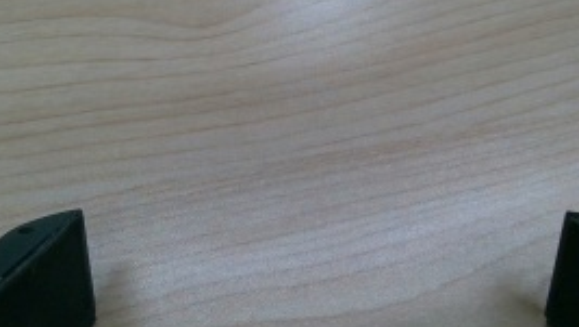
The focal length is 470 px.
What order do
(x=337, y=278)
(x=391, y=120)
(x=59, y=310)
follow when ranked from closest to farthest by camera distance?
(x=59, y=310)
(x=337, y=278)
(x=391, y=120)

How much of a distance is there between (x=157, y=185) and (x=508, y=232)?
3.19 inches

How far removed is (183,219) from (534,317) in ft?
0.256

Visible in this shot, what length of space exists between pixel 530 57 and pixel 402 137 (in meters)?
0.046

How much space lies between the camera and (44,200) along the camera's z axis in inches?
4.23

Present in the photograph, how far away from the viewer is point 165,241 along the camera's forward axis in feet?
0.338

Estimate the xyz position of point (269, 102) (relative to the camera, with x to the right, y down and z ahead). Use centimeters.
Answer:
(-0.5, -1.5, 12.3)

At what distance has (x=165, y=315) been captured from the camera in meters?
0.095

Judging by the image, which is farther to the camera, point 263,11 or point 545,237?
point 263,11

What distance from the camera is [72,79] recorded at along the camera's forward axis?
0.126 metres

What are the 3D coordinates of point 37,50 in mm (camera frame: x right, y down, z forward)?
(-70, -31, 131)

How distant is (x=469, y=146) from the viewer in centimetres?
11.7

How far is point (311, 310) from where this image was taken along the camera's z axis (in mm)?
96

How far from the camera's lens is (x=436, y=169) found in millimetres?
114

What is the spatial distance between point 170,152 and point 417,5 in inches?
3.29

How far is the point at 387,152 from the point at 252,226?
1.48 inches

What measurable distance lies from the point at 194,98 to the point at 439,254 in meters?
0.071

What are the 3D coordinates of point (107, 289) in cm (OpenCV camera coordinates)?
(-3.9, 2.7, 9.7)

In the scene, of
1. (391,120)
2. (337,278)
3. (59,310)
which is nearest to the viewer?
(59,310)

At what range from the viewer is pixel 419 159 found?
0.115 metres

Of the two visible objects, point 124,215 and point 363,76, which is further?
point 363,76

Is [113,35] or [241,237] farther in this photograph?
[113,35]

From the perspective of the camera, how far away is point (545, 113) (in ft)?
0.402
